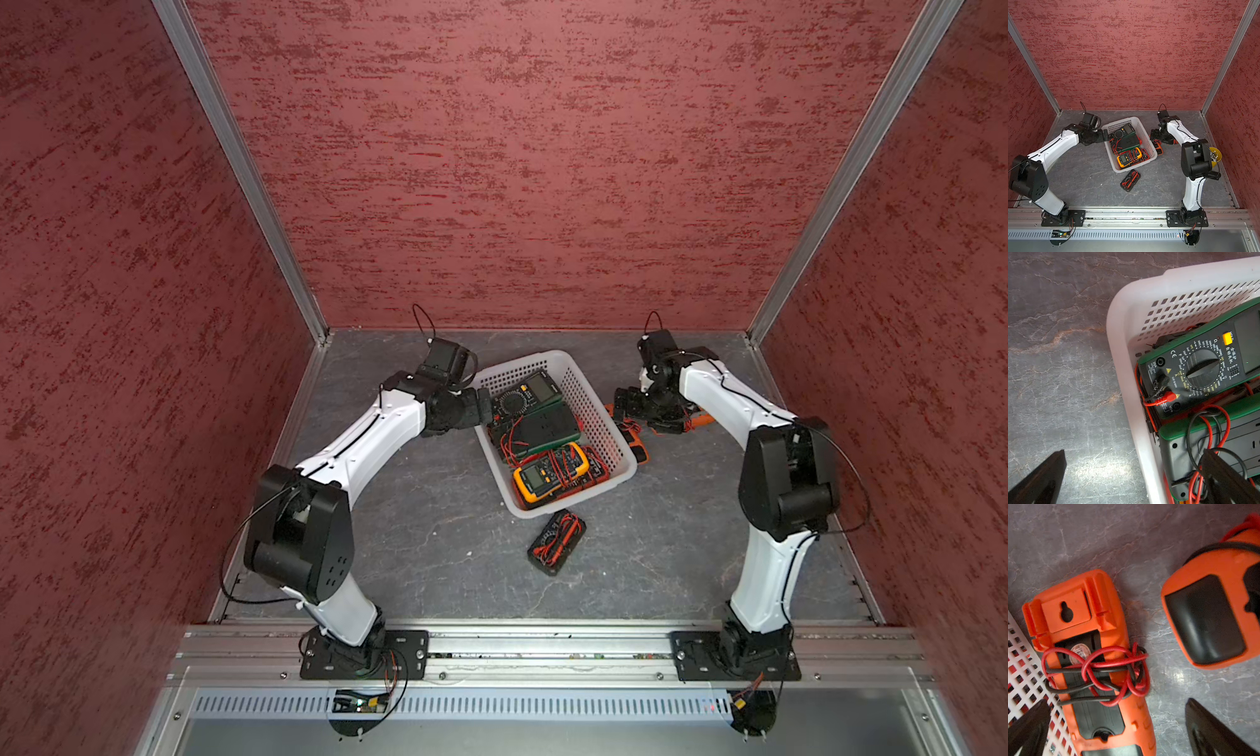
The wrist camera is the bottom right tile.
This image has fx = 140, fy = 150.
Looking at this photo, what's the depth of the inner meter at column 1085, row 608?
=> It's roughly 10.2 centimetres from the lens.
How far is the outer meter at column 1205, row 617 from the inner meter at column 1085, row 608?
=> Somewhere around 8.4 centimetres.
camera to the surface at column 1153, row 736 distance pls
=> The surface at column 1153, row 736 sits about 12.5 centimetres away.
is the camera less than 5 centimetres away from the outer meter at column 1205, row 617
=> No.
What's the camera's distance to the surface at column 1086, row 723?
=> Approximately 11.5 centimetres.
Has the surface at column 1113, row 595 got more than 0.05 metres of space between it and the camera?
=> Yes.
